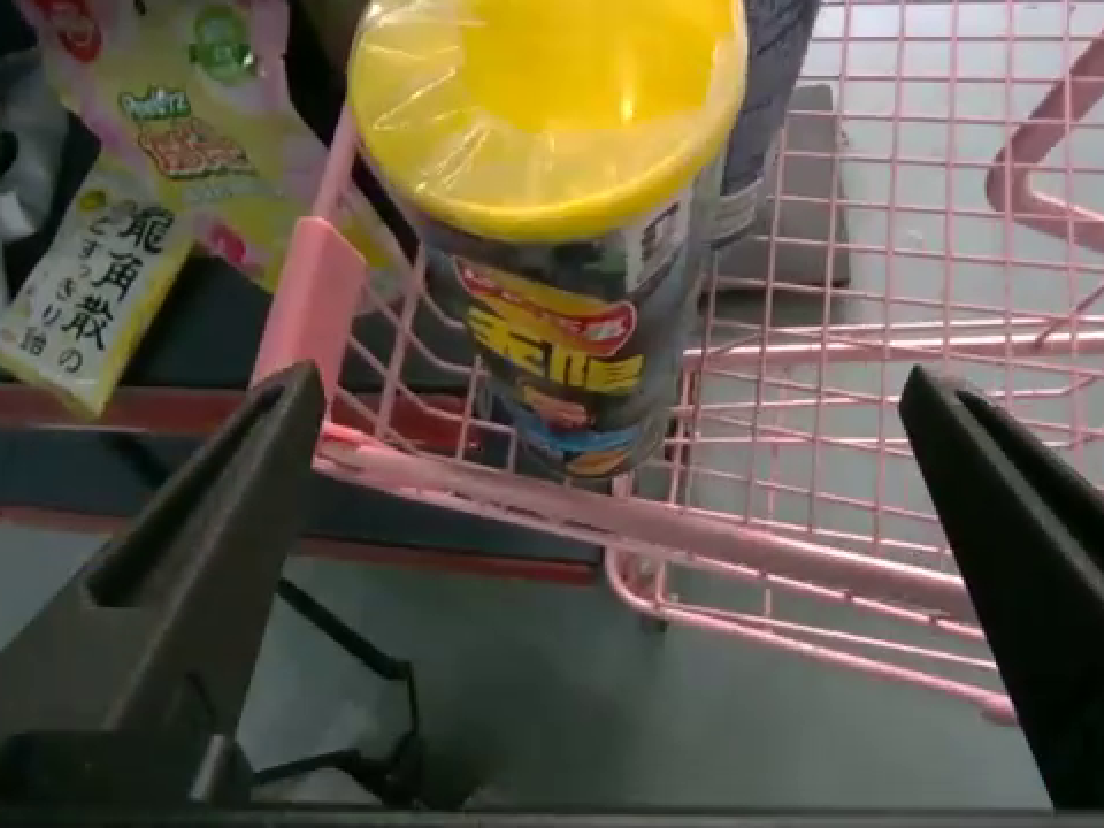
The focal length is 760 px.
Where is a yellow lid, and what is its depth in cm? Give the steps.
Location: (546, 106)
Opposite edges: (357, 120), (732, 120)
Apparent size = 732 − 357 = 375 px
Actual size ≈ 6.4 cm
Distance from the camera = focal length × actual size / apparent size = 760 × 6.4 / 375 = 13.0 cm
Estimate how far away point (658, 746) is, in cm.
84.9
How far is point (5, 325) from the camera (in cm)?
53.8
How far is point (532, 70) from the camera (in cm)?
12.3
